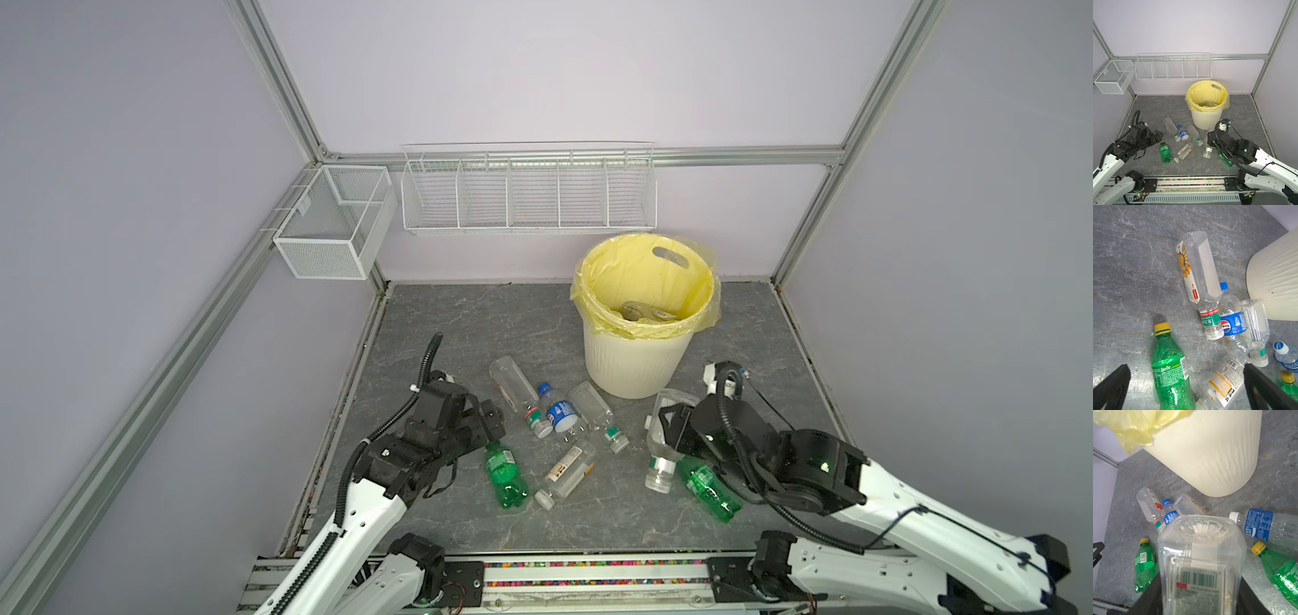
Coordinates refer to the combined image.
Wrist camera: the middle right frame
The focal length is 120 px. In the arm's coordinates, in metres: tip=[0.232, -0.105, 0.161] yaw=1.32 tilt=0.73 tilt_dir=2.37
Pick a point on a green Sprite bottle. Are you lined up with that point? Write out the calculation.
Green Sprite bottle: pixel (1170, 370)
Spot straight below the gripper: (1151, 344)
Offset right in the picture ≈ 0.021 m
Offset up in the picture ≈ -0.031 m
Picture right, in the arm's axes = (cos(yaw), sin(yaw)) = (cos(1.32), sin(1.32)) = (0.248, 0.969)
Picture up, in the arm's axes = (-sin(yaw), cos(yaw)) = (-0.969, 0.248)
Move = offset right * picture right + offset up * picture up = 0.021 * (0.248, 0.969) + (-0.031) * (-0.969, 0.248) = (0.035, 0.013) m
New position = tip + move = (0.232, -0.105) + (0.035, 0.013) = (0.267, -0.092) m
Length of the move = sqrt(0.035^2 + 0.013^2) = 0.037 m
Lined up (within 0.02 m)? 0.037 >= 0.02, so no
